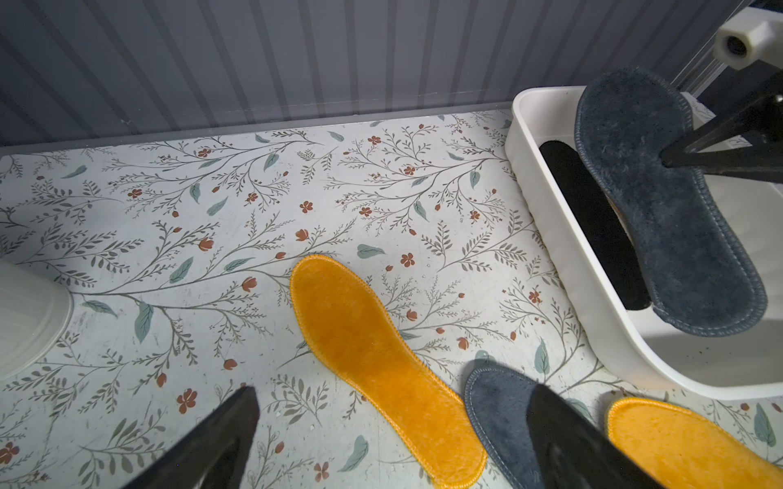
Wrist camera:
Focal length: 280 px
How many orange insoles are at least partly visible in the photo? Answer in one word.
Two
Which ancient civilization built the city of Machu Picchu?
Machu Picchu was built by the Inca.
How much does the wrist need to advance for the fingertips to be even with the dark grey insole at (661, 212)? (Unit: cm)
16.7 centimetres or so.
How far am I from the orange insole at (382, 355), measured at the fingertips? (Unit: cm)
My estimate: 16.7 centimetres.
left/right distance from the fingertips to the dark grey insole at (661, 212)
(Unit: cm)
It's 24.0 centimetres right.
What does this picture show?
A robot gripper's view of fuzzy insoles on a floral-patterned surface, with another gripper holding one over a white bin.
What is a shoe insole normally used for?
It is placed inside a shoe to add cushioning, warmth or support for the foot.
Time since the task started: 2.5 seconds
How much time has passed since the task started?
2.5 seconds
